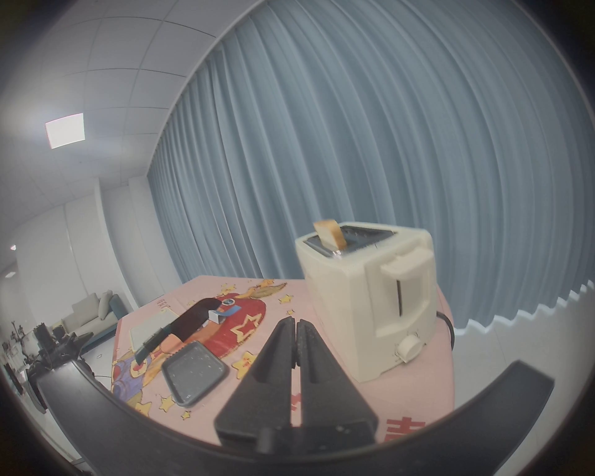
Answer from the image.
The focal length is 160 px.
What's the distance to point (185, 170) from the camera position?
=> Roughly 1612mm.
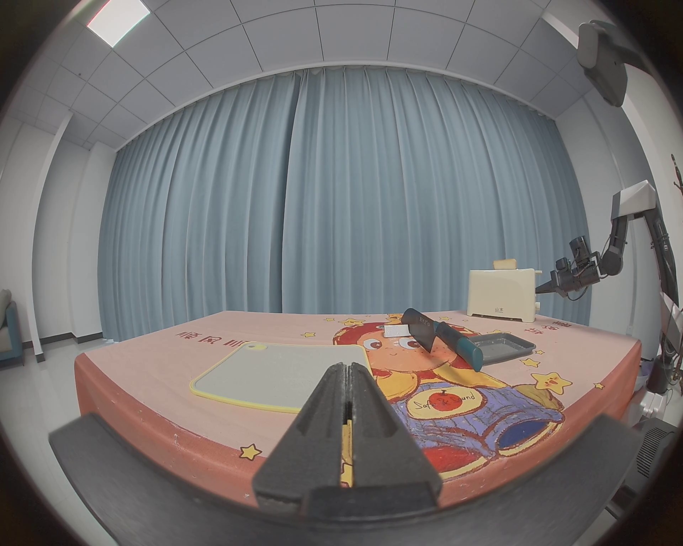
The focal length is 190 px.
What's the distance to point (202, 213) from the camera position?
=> Roughly 1202mm.
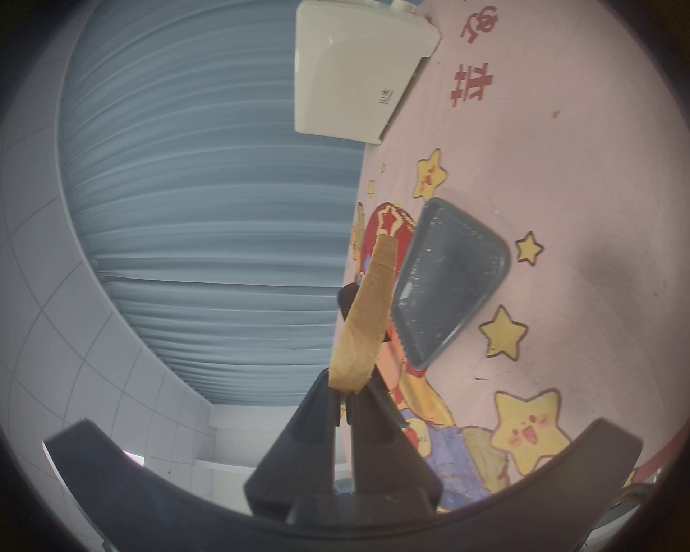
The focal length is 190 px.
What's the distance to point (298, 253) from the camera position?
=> Roughly 1097mm.
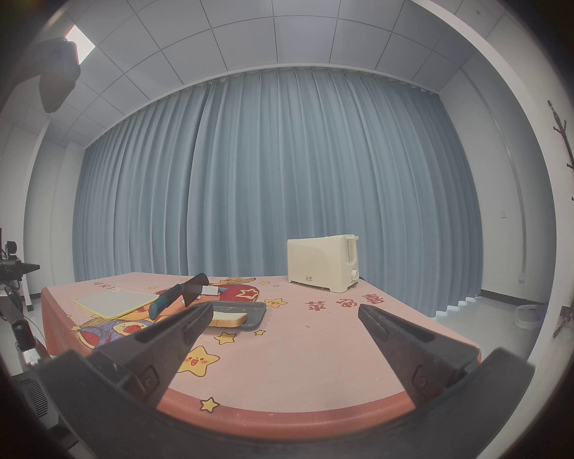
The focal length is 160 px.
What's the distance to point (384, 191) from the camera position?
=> Roughly 1145mm.
